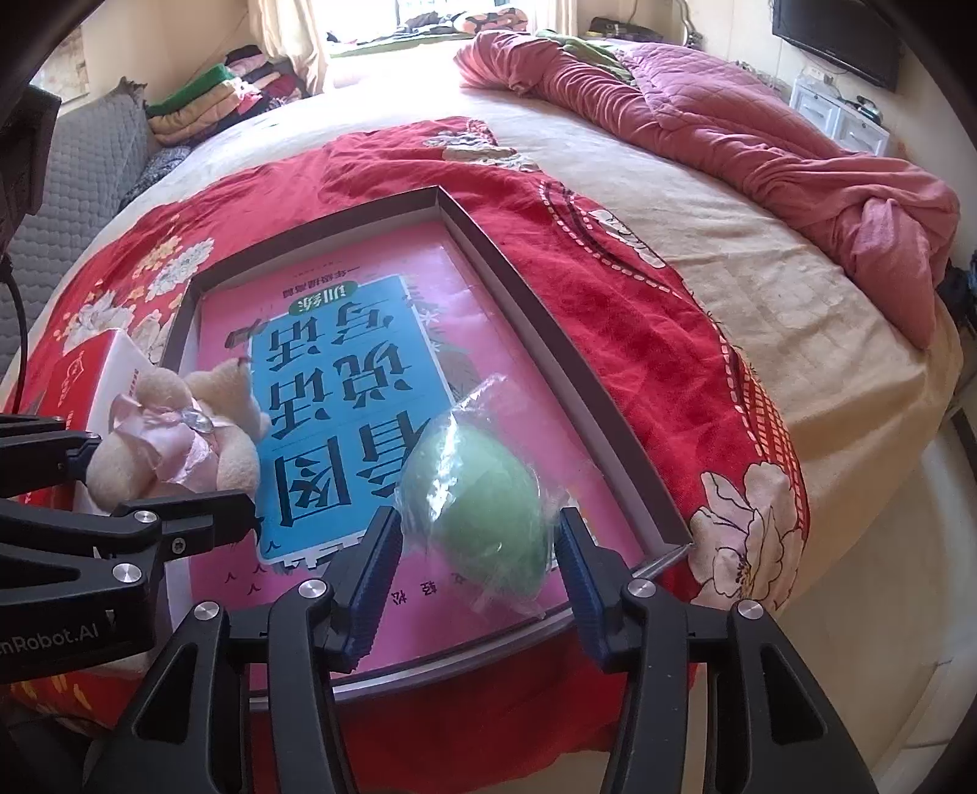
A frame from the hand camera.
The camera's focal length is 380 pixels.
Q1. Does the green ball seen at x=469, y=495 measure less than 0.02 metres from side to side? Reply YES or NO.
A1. NO.

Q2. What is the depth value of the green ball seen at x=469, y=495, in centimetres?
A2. Roughly 11.1 centimetres.

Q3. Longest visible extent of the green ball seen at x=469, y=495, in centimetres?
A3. Roughly 5.6 centimetres.

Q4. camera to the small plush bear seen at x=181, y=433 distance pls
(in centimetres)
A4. Roughly 10.2 centimetres.

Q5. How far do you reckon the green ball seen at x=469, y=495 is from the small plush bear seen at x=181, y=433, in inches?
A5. Roughly 4.1 inches.

